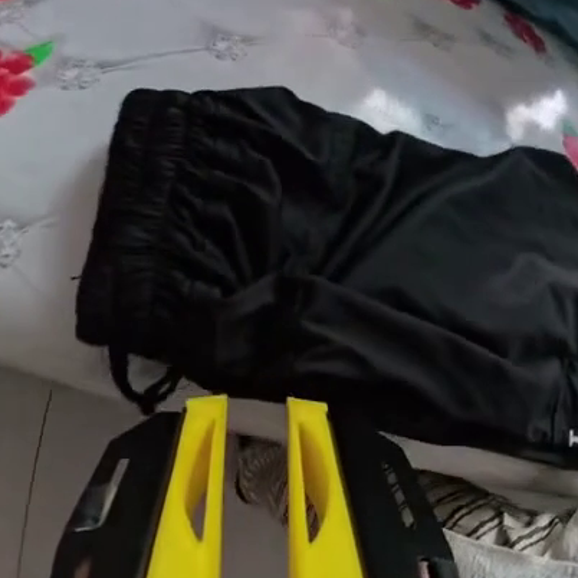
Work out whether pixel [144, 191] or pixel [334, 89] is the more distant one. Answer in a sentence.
Between pixel [144, 191] and pixel [334, 89], the one lying at greater depth is pixel [334, 89].
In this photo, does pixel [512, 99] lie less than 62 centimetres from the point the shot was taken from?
yep
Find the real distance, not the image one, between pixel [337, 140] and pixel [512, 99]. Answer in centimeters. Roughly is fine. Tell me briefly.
The estimated distance from pixel [512, 99] to pixel [337, 140] is 30 centimetres.
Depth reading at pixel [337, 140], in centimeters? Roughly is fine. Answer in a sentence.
From the look of it, pixel [337, 140] is 29 centimetres from the camera.
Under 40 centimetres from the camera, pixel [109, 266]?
yep
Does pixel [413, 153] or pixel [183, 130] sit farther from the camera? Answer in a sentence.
In terms of distance to the camera, between pixel [413, 153] and pixel [183, 130] the larger belongs to pixel [413, 153].
